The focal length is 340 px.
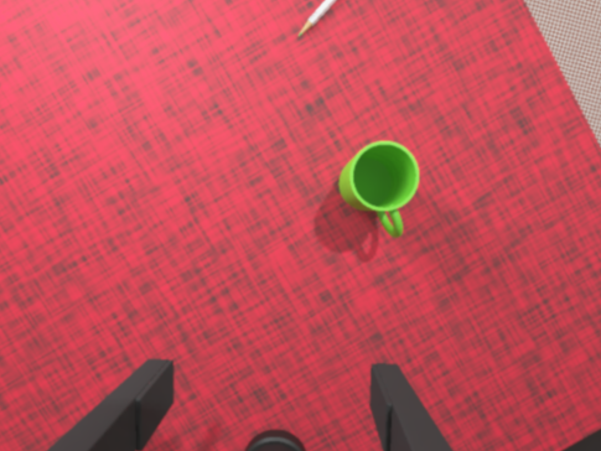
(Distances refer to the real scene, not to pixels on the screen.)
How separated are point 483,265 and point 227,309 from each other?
35.5cm

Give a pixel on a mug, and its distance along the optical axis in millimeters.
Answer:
(381, 182), 457 millimeters

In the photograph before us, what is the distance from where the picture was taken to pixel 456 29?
0.451 m

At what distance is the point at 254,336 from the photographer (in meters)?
0.471

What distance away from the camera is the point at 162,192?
0.463 metres

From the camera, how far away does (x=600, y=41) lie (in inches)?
48.94

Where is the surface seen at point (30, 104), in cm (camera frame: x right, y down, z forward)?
(-35.3, -15.8, 45.9)

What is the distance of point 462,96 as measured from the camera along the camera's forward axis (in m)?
0.455

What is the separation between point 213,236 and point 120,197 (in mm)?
133

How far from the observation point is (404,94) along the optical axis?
1.494 feet

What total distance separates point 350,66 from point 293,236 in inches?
9.32

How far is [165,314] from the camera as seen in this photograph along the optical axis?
47.1cm

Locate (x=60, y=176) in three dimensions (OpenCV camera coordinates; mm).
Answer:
(-318, -64, 463)

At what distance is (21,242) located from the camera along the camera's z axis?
1.532 feet

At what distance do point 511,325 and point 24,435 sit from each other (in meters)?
0.687

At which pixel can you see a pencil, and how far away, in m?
(322, 9), 0.442 m
